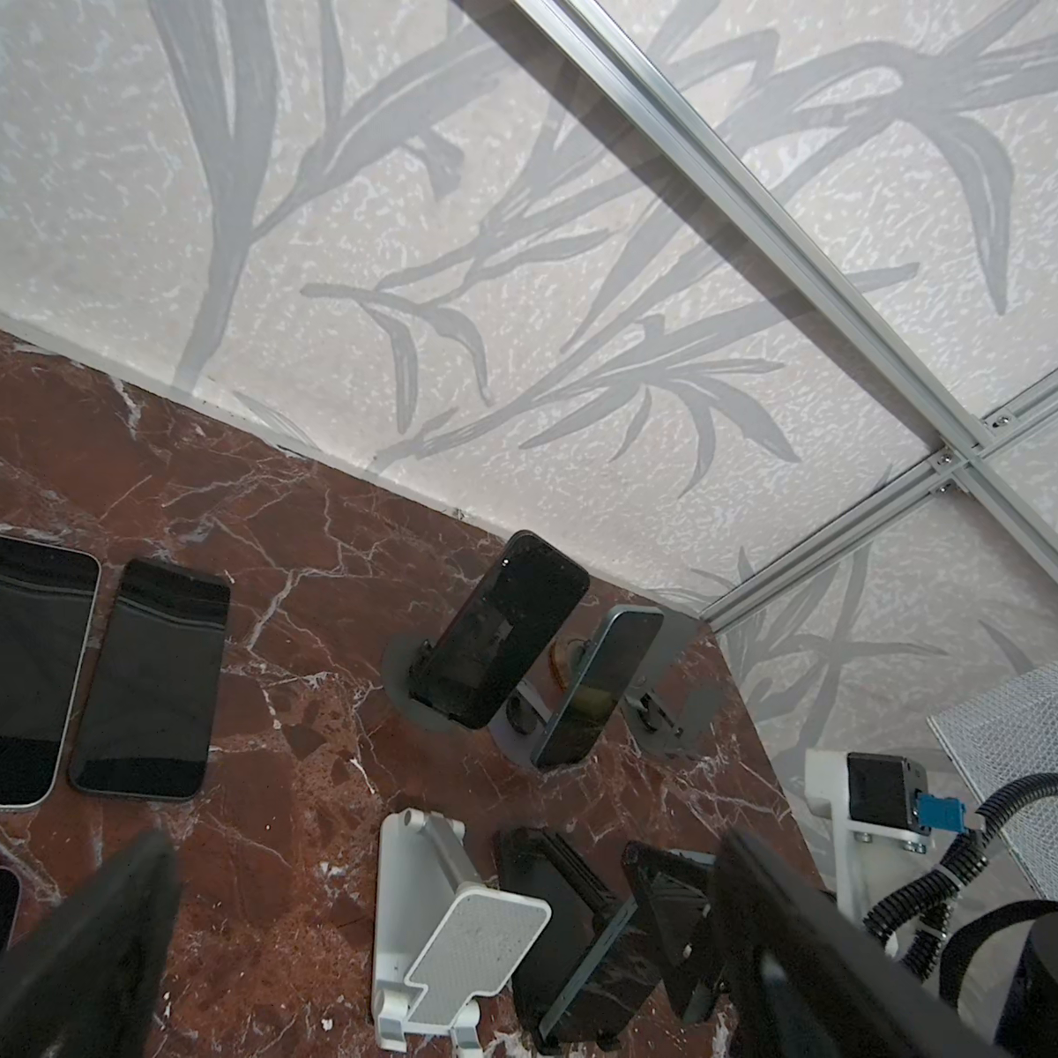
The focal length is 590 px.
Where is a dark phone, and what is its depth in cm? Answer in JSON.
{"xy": [145, 729], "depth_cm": 35.1}
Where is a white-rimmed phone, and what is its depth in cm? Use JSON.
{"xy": [616, 648], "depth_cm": 45.9}
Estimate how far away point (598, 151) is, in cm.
46.6
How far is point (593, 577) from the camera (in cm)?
77.7
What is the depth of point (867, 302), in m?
0.54
